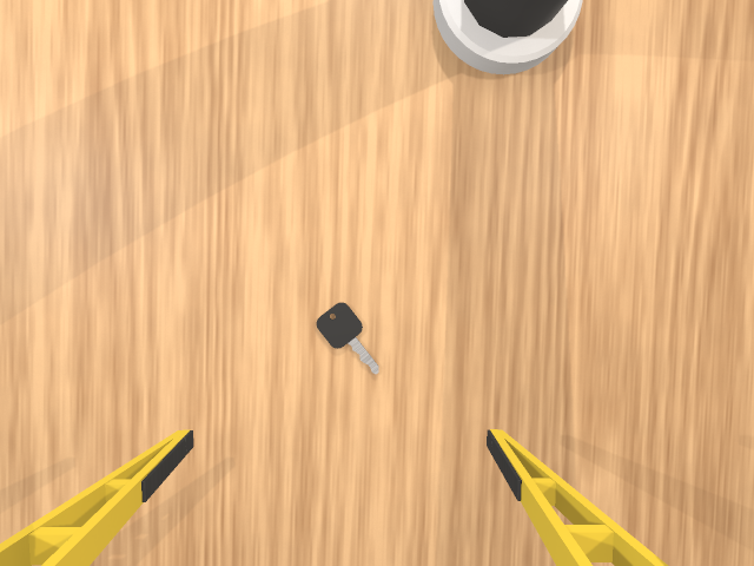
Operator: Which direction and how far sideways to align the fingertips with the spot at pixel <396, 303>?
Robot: It's 25 mm to the right.
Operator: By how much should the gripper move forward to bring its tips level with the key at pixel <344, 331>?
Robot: The key at pixel <344, 331> is 172 mm ahead.
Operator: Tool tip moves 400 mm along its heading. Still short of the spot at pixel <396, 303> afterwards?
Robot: No.
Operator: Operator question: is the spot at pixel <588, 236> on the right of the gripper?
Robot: Yes.
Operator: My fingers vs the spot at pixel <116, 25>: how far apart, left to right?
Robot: Just about 149 mm to the left.
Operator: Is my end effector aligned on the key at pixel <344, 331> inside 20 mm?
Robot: Yes.
